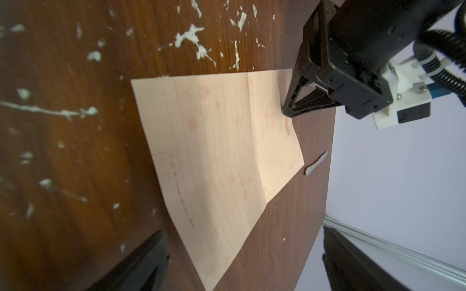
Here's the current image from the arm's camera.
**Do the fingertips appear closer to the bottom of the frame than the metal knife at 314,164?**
Yes.

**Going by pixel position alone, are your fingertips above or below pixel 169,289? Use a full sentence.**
The fingertips appear above pixel 169,289 in the photo.

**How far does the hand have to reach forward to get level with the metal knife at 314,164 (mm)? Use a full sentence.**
Measured along the approach axis, the fingertips are short of the metal knife at 314,164 by 300 mm.

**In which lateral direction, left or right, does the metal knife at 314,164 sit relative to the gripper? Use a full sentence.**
From the hand's current position, the metal knife at 314,164 is to the right.

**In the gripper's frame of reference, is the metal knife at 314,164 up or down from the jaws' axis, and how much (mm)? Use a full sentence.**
In the tool frame, the vertical correction needed to align with the metal knife at 314,164 is 143 mm down.

